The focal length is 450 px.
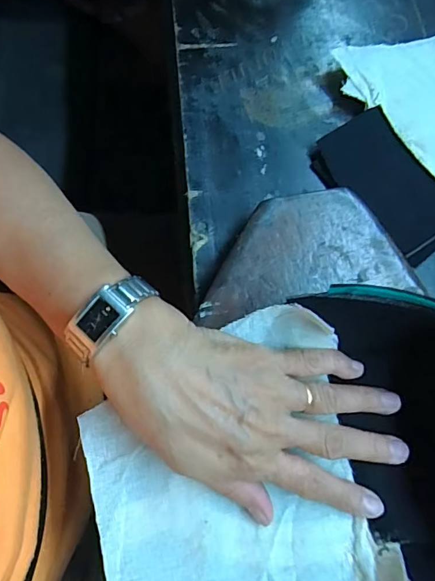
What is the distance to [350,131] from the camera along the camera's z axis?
355mm

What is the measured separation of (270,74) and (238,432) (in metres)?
0.279

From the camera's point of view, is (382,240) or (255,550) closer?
(255,550)

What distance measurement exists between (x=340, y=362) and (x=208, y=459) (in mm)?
98

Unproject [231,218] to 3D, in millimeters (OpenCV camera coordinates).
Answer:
(10, -55, 341)

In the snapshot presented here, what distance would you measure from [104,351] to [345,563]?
0.183 meters

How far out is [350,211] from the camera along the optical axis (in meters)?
0.330

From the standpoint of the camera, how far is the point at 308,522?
0.941ft

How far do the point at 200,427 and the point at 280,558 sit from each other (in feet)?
0.317

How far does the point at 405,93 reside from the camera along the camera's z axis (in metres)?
0.365

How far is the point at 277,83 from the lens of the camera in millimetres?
366

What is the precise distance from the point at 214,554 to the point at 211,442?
76 millimetres

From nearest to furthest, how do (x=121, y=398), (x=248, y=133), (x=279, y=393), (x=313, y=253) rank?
(x=121, y=398)
(x=279, y=393)
(x=313, y=253)
(x=248, y=133)

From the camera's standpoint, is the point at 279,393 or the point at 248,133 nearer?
the point at 279,393

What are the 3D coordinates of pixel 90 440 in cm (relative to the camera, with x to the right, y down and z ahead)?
(-7.7, 8.9, 27.5)

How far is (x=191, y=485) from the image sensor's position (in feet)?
0.923

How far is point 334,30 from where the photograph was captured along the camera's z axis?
1.240ft

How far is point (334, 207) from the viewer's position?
328mm

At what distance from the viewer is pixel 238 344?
26.6cm

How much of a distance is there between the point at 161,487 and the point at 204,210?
18.8 centimetres

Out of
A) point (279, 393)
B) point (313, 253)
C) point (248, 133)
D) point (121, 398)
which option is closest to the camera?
point (121, 398)

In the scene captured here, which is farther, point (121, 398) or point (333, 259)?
point (333, 259)

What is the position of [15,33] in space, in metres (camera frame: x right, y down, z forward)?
(-0.293, -0.373, 0.594)
